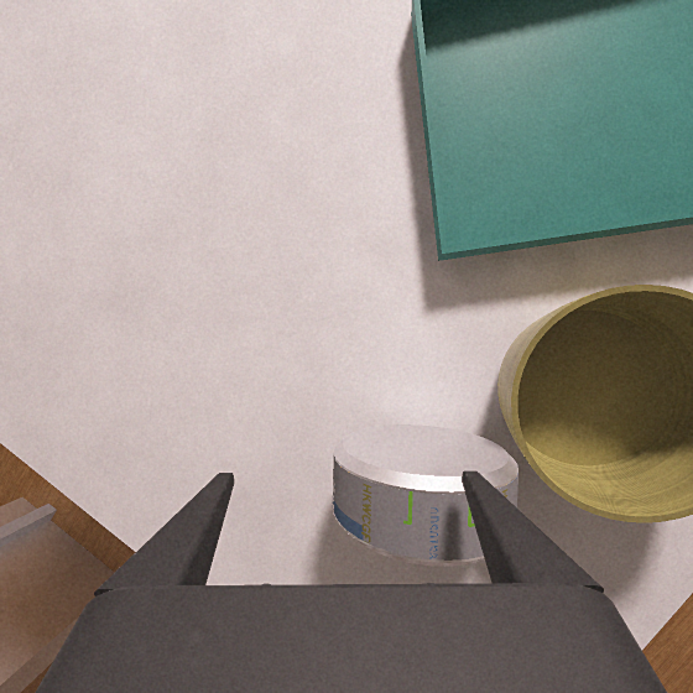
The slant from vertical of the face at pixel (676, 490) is 6 degrees.
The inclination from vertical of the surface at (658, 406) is 90 degrees.
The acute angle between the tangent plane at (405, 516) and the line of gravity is 78 degrees.
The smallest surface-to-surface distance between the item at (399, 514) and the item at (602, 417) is 0.005 metres.
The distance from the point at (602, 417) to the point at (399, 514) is 0.138 metres.
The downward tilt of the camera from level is 81 degrees.
